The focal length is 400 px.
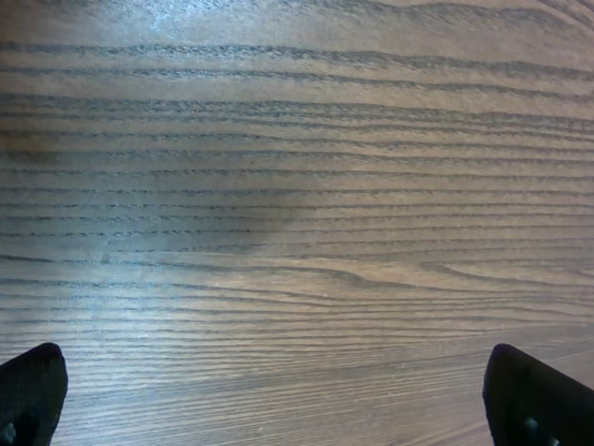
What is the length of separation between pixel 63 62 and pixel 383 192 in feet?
0.416

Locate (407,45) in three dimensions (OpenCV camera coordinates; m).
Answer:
(0.039, -0.063, 0.145)

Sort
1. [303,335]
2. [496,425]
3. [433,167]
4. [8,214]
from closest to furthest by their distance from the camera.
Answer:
[496,425] → [8,214] → [433,167] → [303,335]

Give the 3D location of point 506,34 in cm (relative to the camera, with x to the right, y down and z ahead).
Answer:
(8.1, -7.3, 16.1)

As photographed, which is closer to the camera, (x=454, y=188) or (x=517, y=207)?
(x=454, y=188)

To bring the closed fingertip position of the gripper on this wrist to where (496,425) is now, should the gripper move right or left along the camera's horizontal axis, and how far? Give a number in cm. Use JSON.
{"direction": "right", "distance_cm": 5.2}

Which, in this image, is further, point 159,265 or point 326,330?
point 326,330

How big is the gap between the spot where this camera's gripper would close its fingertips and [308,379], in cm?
14.2

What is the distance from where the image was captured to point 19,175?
11.2cm

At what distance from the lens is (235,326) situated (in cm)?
18.1

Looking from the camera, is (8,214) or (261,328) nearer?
(8,214)

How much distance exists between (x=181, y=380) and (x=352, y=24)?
165 millimetres

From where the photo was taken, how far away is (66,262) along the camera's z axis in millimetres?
131

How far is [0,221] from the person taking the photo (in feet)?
0.381

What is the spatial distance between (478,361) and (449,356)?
0.036 m

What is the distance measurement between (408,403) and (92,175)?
10.43 inches

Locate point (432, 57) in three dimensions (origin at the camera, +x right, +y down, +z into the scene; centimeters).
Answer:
(5.0, -6.1, 15.2)

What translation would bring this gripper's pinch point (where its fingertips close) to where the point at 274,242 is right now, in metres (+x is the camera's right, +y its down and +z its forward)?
(-0.002, -0.026, 0.070)

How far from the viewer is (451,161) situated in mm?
184

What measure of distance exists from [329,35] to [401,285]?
0.133 m

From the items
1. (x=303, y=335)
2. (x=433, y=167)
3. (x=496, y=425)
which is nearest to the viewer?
(x=496, y=425)

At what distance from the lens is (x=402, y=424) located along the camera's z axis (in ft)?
1.001

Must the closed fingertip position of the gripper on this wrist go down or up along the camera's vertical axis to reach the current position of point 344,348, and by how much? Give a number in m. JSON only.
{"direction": "down", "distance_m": 0.035}

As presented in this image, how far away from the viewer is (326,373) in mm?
229

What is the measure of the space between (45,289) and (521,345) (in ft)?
1.061

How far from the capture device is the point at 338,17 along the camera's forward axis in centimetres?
13.0

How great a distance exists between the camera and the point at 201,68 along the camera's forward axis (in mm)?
119
